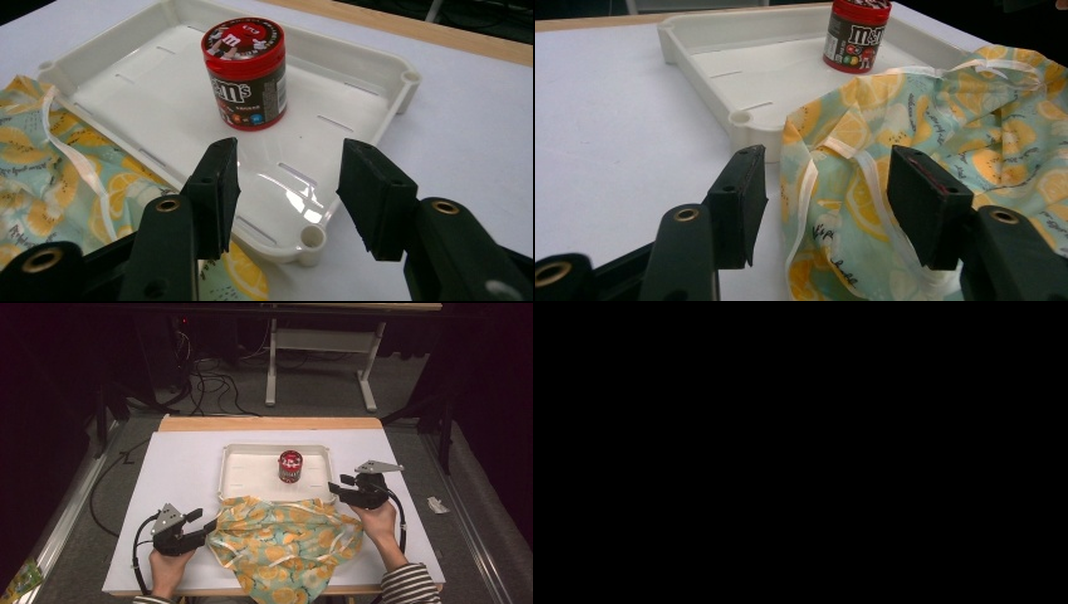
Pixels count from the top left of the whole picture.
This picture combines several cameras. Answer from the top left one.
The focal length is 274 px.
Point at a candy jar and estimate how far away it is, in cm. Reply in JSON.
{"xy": [246, 71], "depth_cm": 19.6}
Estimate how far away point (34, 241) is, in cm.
19.7
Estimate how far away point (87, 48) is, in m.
0.299
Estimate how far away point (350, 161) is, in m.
0.095
